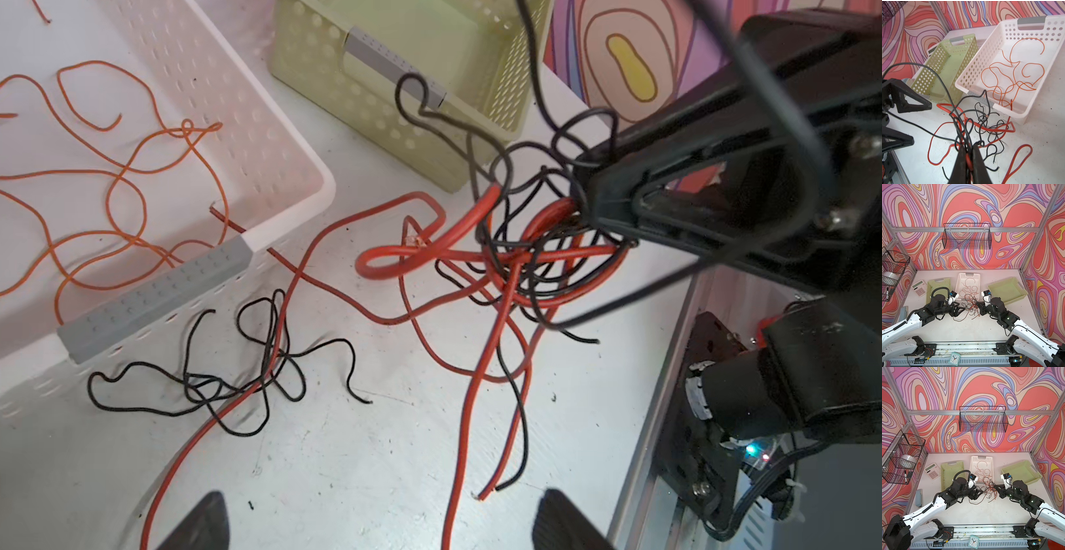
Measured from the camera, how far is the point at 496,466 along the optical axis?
0.307m

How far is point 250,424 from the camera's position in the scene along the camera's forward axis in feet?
0.783

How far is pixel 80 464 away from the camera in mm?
192

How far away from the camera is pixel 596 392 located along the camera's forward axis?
383 millimetres

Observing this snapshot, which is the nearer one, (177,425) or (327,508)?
(177,425)

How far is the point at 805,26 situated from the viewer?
0.149 m

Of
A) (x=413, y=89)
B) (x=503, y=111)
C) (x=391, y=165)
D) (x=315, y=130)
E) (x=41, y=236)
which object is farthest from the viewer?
(x=503, y=111)

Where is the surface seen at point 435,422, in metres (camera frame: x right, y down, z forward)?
(-0.006, 0.092, 0.298)

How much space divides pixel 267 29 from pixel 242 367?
0.295 meters

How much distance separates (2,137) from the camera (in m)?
0.227

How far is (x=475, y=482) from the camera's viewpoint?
295 mm

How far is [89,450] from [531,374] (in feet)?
0.949

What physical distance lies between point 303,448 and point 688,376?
1.151 feet

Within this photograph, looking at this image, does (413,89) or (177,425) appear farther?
(413,89)

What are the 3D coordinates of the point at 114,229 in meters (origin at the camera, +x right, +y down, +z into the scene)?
(-0.198, -0.026, 0.240)

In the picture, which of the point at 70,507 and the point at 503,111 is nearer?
the point at 70,507

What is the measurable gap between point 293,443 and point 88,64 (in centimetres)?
28.1

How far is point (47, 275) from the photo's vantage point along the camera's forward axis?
213mm

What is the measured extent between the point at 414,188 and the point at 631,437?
10.30 inches

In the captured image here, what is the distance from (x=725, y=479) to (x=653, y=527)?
0.085 m

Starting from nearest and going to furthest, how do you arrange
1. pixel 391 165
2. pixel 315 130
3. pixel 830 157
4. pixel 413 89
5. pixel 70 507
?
pixel 830 157
pixel 70 507
pixel 413 89
pixel 315 130
pixel 391 165

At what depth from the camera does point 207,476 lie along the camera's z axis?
0.713 feet

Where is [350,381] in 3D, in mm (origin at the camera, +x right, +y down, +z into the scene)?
(-60, 65, 280)
